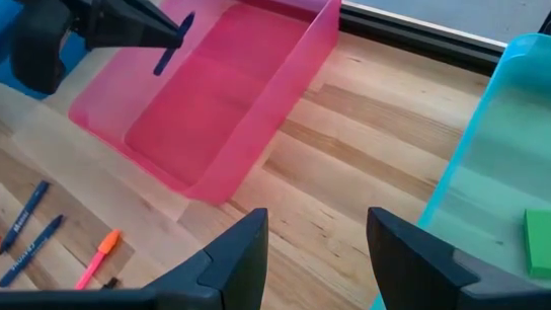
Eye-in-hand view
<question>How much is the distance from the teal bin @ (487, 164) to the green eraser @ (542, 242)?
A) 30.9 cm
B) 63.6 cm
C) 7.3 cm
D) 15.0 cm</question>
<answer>C)</answer>
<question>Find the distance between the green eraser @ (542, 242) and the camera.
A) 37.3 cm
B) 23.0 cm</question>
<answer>B)</answer>
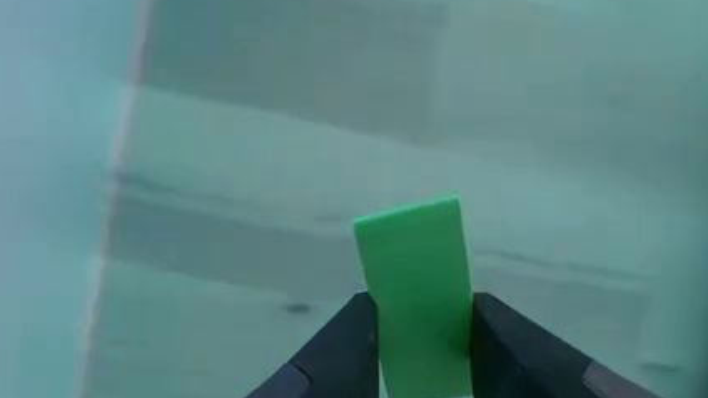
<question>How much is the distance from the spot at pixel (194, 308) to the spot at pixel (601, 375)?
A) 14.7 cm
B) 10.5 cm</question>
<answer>B)</answer>
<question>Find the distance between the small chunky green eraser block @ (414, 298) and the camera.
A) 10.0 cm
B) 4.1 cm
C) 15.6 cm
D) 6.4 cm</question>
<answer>A)</answer>
